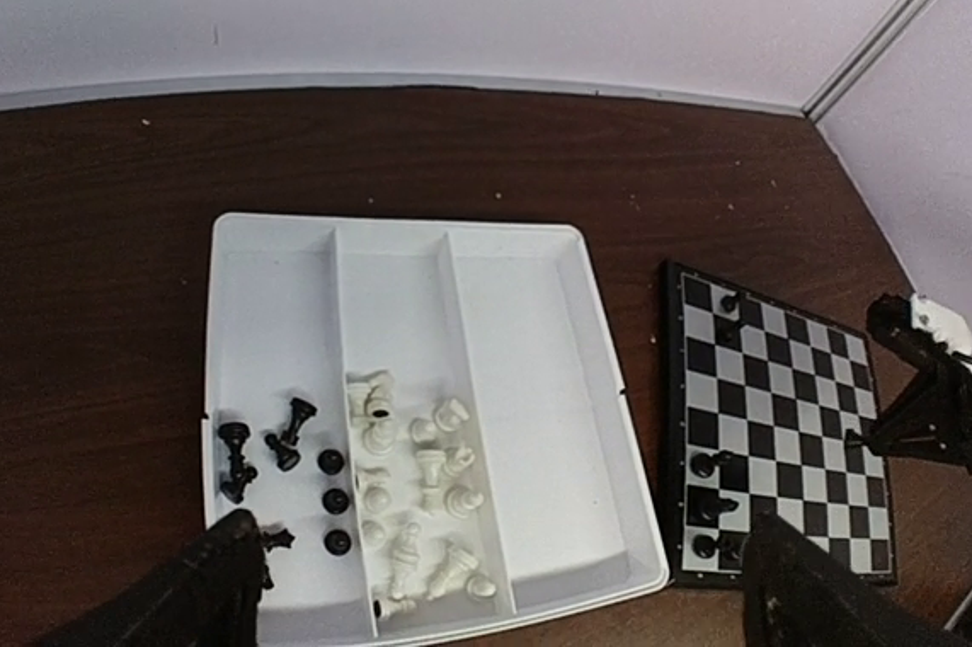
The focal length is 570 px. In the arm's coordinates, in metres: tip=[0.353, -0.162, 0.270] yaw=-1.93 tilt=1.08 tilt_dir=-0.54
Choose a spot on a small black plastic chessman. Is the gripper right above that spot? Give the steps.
Small black plastic chessman: at (337, 540)
Where the gripper would land: (363, 588)
Gap right in the image ≈ -0.017 m
Gap up in the image ≈ 0.027 m
Image right, in the arm's axes = (cos(yaw), sin(yaw)) = (cos(-1.93), sin(-1.93)) = (-0.352, -0.936)
Image up, in the arm's axes = (-sin(yaw), cos(yaw)) = (0.936, -0.352)
Move = gap right × image right + gap up × image up = -0.017 × (-0.352, -0.936) + 0.027 × (0.936, -0.352) = (0.031, 0.006) m
Target = tip + move = (0.353, -0.162) + (0.031, 0.006) = (0.384, -0.156) m
Length of the move = √(0.031² + 0.006²) = 0.032 m
Lined up (within 0.02 m)? 0.032 ≥ 0.02, so no
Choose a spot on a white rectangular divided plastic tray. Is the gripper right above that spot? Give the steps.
White rectangular divided plastic tray: at (315, 310)
Where the gripper would land: (363, 588)
Gap right in the image ≈ -0.051 m
Gap up in the image ≈ 0.176 m
Image right, in the arm's axes = (cos(yaw), sin(yaw)) = (cos(-1.93), sin(-1.93)) = (-0.352, -0.936)
Image up, in the arm's axes = (-sin(yaw), cos(yaw)) = (0.936, -0.352)
Move = gap right × image right + gap up × image up = -0.051 × (-0.352, -0.936) + 0.176 × (0.936, -0.352) = (0.183, -0.014) m
Target = tip + move = (0.353, -0.162) + (0.183, -0.014) = (0.536, -0.176) m
Length of the move = √(0.183² + (-0.014)²) = 0.184 m
Lined up (within 0.02 m)? 0.184 ≥ 0.02, so no
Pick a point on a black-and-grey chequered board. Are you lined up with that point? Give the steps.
Black-and-grey chequered board: at (773, 392)
Where the gripper would land: (363, 588)
Gap right in the image ≈ 0.333 m
Gap up in the image ≈ 0.162 m
Image right, in the arm's axes = (cos(yaw), sin(yaw)) = (cos(-1.93), sin(-1.93)) = (-0.352, -0.936)
Image up, in the arm's axes = (-sin(yaw), cos(yaw)) = (0.936, -0.352)
Move = gap right × image right + gap up × image up = 0.333 × (-0.352, -0.936) + 0.162 × (0.936, -0.352) = (0.034, -0.369) m
Target = tip + move = (0.353, -0.162) + (0.034, -0.369) = (0.387, -0.531) m
Length of the move = √(0.034² + (-0.369)²) = 0.371 m
Lined up (within 0.02 m)? 0.371 ≥ 0.02, so no
